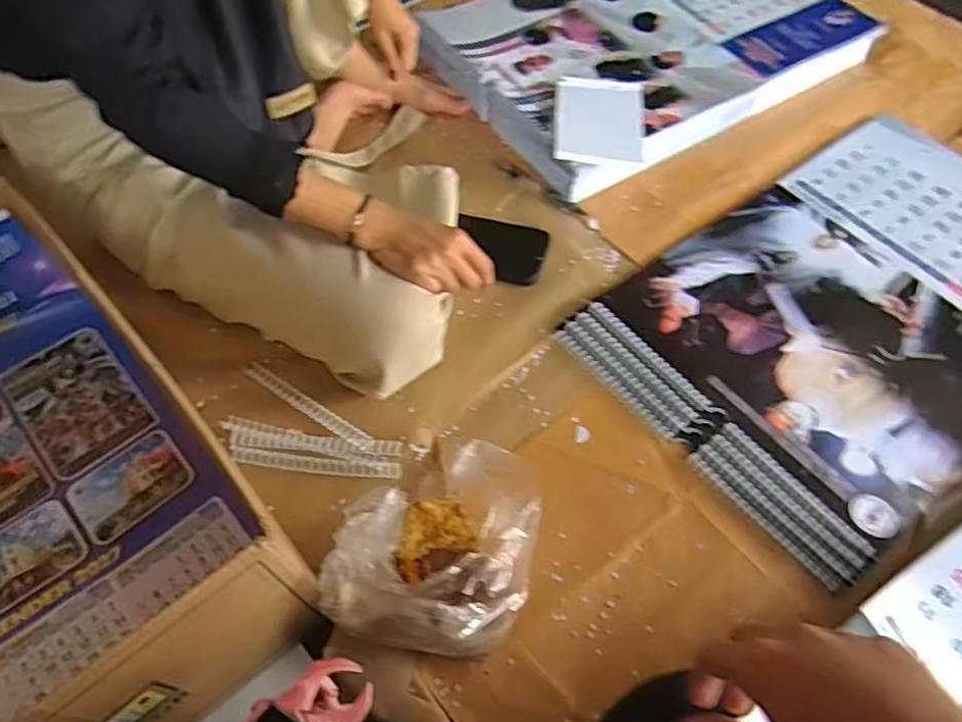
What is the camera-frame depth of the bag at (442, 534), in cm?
53.5
